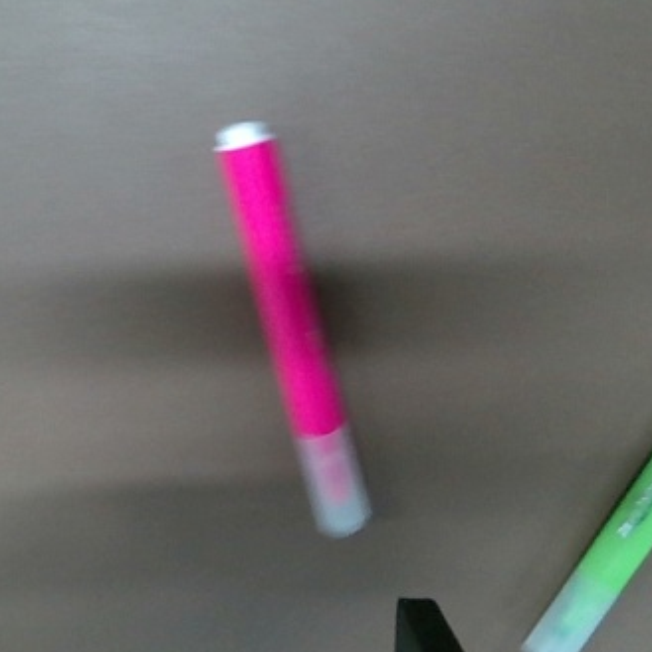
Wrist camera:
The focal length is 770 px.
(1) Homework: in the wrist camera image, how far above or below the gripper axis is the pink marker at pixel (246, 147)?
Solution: Moving 107mm up aligns it.
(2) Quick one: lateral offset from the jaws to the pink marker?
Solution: Should be 18mm right.
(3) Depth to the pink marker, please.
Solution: About 217mm.
